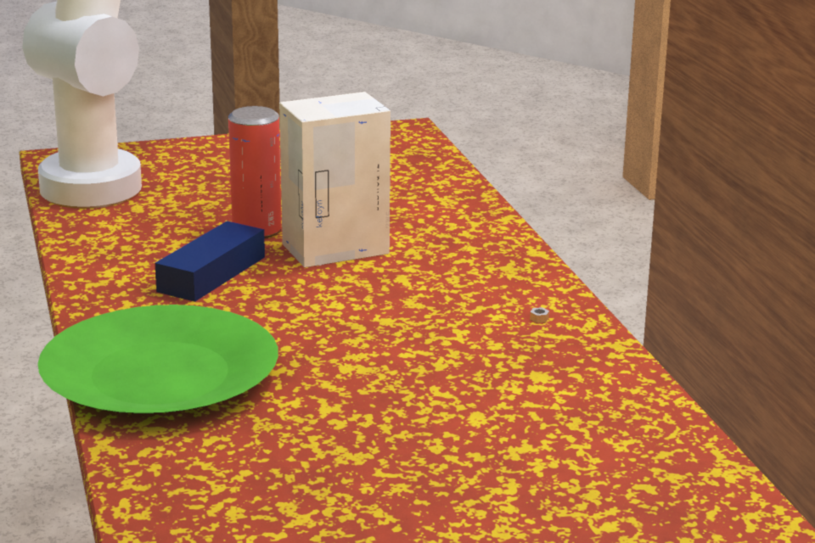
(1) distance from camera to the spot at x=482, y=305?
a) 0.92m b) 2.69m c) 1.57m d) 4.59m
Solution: c
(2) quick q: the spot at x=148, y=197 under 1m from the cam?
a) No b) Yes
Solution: a
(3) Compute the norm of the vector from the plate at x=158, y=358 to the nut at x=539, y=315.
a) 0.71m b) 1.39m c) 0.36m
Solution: c
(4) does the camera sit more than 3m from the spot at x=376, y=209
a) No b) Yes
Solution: a
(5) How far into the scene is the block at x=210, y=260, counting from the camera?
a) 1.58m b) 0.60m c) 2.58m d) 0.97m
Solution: a
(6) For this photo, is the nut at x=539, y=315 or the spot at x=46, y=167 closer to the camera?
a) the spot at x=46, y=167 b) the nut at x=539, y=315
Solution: b
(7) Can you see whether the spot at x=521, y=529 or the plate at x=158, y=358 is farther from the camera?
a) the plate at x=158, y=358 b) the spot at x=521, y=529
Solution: a
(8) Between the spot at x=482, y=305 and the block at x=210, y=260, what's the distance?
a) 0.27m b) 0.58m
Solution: a
